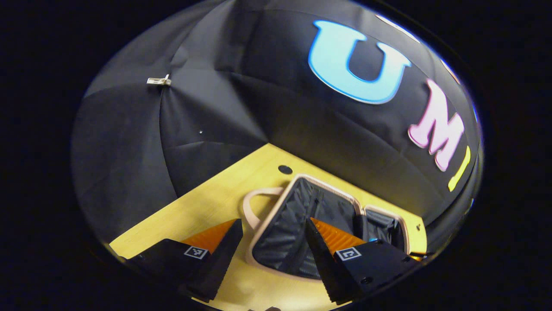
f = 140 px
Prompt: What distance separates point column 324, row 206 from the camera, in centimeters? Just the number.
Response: 31.5

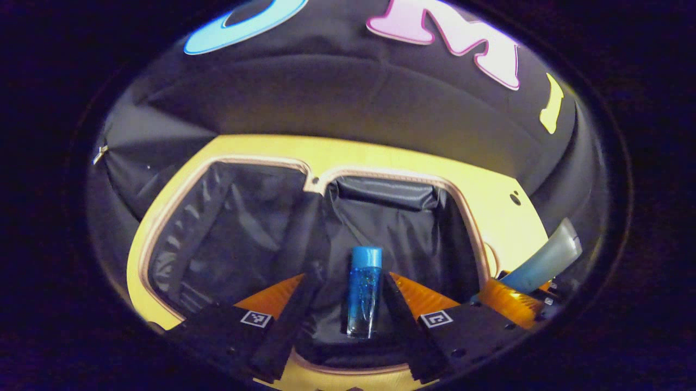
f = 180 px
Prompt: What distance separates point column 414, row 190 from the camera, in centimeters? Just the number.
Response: 26.7

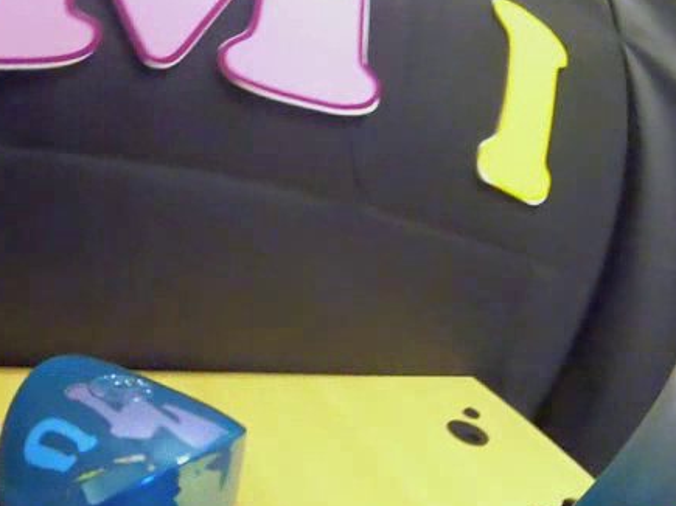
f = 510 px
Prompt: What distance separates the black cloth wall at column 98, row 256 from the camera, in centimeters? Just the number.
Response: 37.2

